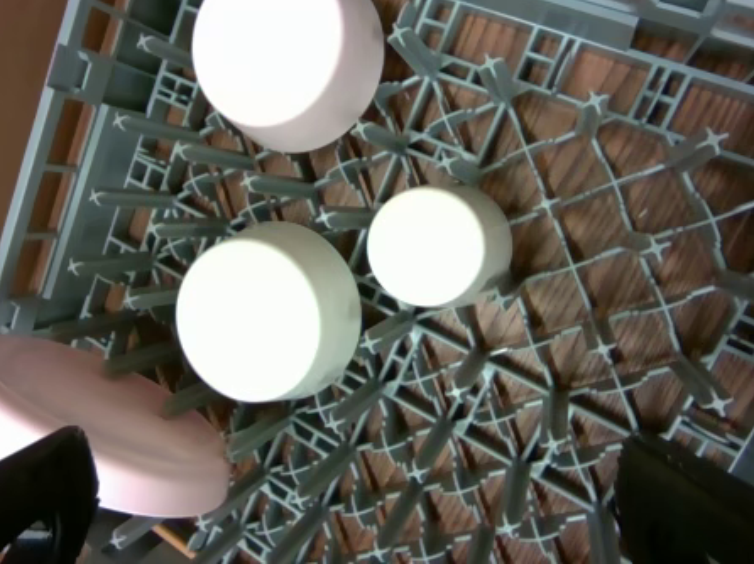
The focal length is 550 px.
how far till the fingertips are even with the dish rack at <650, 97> 26.2 cm
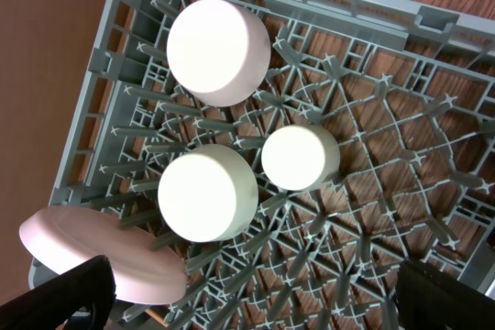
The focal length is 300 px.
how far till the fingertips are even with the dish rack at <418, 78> 25.6 cm
